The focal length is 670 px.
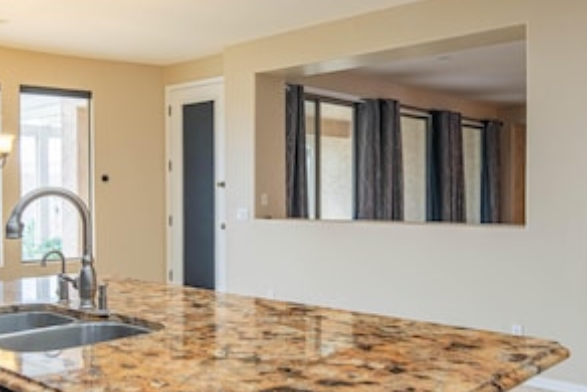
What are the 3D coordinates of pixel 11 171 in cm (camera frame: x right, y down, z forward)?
(-263, -22, 626)

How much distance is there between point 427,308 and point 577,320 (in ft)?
3.63

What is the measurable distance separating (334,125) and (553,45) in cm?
379

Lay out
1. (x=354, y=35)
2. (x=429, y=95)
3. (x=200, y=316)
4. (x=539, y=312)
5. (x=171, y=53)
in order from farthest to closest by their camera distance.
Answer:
1. (x=429, y=95)
2. (x=171, y=53)
3. (x=354, y=35)
4. (x=539, y=312)
5. (x=200, y=316)

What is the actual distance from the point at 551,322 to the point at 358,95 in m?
4.28

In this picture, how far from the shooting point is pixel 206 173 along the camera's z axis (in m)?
6.89

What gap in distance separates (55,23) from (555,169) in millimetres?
3949

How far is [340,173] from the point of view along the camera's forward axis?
7899 millimetres

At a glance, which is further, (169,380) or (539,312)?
(539,312)

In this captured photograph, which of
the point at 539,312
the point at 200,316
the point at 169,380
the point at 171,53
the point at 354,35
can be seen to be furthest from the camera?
the point at 171,53

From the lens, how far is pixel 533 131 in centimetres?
433

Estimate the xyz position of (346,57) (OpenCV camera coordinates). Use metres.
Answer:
(0.42, -1.09, 5.43)

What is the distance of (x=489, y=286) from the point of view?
14.9 ft

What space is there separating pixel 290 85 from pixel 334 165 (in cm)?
117

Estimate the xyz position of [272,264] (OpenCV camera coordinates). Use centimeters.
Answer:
(-19, 62, 597)

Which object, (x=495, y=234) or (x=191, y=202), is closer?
(x=495, y=234)

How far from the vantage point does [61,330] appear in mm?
2148

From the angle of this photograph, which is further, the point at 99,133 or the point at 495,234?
the point at 99,133

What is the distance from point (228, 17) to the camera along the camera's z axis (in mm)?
5350

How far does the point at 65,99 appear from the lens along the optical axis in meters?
6.78

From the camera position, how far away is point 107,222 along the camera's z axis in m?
6.84

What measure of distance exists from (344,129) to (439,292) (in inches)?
138

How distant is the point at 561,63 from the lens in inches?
165
